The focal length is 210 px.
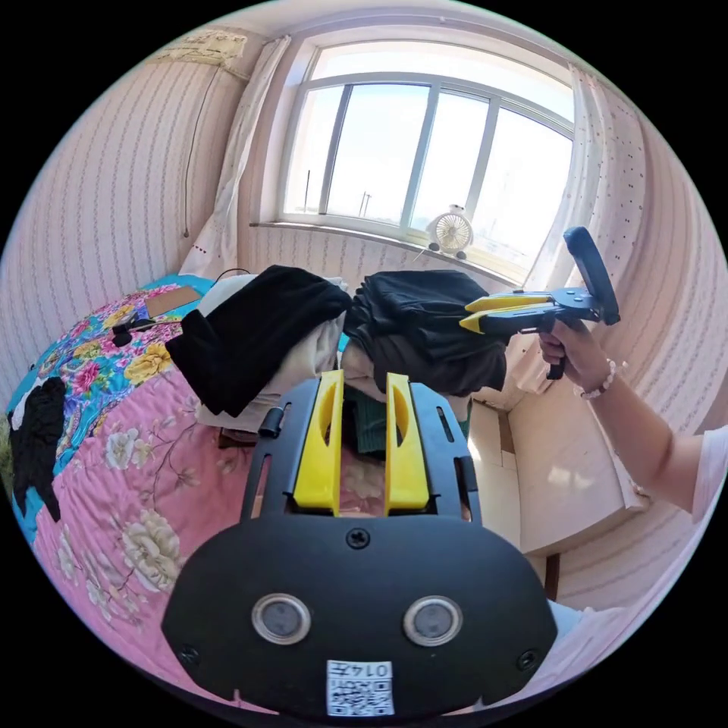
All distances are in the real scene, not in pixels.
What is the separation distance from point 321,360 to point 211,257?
190.4cm

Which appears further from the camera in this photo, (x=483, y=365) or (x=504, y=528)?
(x=504, y=528)

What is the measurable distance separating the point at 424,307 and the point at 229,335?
33.3cm

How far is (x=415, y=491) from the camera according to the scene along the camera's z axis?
64 millimetres

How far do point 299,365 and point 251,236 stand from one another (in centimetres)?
192.9

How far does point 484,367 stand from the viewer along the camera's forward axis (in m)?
0.356

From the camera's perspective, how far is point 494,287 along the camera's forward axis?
1127 millimetres

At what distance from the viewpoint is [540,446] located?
1.134m

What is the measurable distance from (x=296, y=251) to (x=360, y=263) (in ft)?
1.829

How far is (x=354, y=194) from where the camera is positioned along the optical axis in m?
1.309

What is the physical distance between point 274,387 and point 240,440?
261 millimetres

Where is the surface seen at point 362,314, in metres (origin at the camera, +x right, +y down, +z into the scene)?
(-0.007, -0.106, 0.387)

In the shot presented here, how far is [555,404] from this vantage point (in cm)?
112.2

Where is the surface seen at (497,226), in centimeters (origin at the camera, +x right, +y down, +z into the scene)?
(89.4, -99.5, 110.1)

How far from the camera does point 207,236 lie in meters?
1.273

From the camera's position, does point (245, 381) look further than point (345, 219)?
No

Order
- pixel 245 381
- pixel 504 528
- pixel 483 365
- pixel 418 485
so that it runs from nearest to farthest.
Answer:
pixel 418 485, pixel 245 381, pixel 483 365, pixel 504 528

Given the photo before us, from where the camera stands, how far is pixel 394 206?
129.0cm

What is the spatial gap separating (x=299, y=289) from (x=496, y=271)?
1420 millimetres

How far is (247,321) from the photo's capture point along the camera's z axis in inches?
13.03

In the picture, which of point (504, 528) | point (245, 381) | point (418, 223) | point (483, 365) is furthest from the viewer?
point (418, 223)

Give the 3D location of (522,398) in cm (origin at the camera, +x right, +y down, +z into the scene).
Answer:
(137.2, 23.7, 158.9)

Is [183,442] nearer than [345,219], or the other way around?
[183,442]
